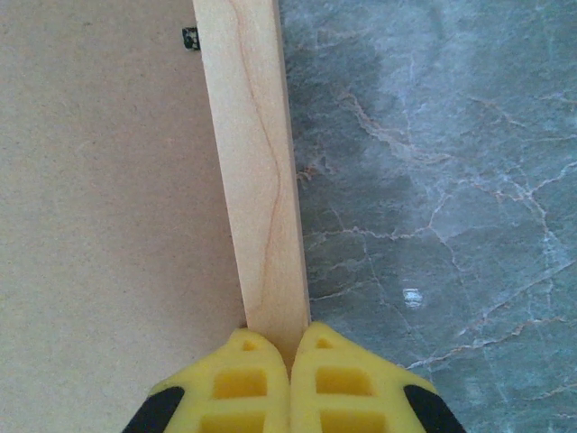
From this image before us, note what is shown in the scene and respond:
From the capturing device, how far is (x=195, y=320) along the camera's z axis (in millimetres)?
106

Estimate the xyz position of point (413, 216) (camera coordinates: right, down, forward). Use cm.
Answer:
(3.2, 0.1, 9.2)

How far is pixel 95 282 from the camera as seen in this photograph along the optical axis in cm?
10.5

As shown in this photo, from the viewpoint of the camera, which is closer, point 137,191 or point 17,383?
point 137,191

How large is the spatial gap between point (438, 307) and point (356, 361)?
40mm

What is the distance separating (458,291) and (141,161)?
0.093m

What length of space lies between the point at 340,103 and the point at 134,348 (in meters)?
0.096

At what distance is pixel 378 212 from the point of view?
92 mm

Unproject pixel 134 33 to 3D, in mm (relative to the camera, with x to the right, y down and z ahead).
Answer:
(-37, -43, 83)

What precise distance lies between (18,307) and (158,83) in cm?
8.4

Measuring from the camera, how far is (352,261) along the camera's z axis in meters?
0.097

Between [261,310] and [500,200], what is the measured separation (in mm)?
66

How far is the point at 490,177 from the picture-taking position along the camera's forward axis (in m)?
0.087

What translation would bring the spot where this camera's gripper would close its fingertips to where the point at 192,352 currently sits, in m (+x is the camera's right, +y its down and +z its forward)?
(-0.032, 0.008, 0.016)

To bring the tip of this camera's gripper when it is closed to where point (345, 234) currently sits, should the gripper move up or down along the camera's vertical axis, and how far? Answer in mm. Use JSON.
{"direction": "up", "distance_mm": 29}

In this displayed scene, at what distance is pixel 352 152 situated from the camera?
0.087 meters

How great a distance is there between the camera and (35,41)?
8.5 centimetres

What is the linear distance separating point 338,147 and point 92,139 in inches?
2.51

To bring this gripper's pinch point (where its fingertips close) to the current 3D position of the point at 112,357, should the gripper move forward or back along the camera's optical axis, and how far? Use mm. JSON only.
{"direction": "forward", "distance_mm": 20}

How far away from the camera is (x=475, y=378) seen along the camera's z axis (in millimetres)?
107

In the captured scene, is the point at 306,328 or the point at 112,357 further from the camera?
the point at 112,357

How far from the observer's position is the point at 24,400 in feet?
0.395

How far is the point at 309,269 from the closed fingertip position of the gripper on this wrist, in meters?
0.021

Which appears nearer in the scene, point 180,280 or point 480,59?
point 480,59

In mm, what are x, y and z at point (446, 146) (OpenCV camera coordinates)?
(38, -16, 86)
